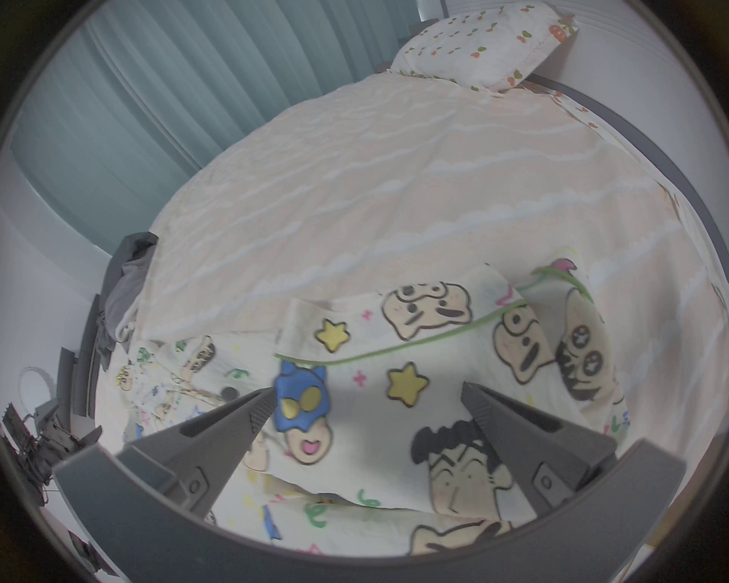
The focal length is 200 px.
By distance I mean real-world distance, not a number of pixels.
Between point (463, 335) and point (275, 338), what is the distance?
129mm

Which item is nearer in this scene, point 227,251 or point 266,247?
point 266,247

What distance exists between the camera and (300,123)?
1.510 ft

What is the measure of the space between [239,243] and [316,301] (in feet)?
0.571

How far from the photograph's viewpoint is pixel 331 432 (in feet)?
0.285

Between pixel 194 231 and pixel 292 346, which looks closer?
pixel 292 346

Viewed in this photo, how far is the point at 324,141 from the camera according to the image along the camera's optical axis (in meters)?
0.311

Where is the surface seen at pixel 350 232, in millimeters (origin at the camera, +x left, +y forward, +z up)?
(13, 174, 54)

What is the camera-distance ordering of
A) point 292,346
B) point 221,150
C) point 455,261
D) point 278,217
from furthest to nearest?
point 221,150 > point 278,217 > point 455,261 > point 292,346

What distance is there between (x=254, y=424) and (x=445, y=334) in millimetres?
100

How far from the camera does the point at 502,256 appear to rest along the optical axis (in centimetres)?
12.3

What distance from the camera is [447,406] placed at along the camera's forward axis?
80 millimetres

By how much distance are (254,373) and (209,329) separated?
0.107m

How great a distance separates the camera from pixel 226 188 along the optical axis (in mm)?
388

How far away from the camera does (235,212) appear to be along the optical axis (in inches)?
11.42

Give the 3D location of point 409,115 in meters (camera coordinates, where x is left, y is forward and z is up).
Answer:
(-0.078, 0.263, 0.303)

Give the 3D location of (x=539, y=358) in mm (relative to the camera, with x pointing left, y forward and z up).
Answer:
(-79, 68, -30)

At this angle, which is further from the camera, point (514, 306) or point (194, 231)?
point (194, 231)

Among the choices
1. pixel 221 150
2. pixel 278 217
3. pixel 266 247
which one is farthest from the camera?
pixel 221 150

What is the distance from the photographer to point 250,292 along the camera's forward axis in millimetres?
185

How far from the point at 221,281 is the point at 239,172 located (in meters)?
0.392

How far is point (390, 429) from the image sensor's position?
82 mm

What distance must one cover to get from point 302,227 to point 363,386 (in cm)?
17.1
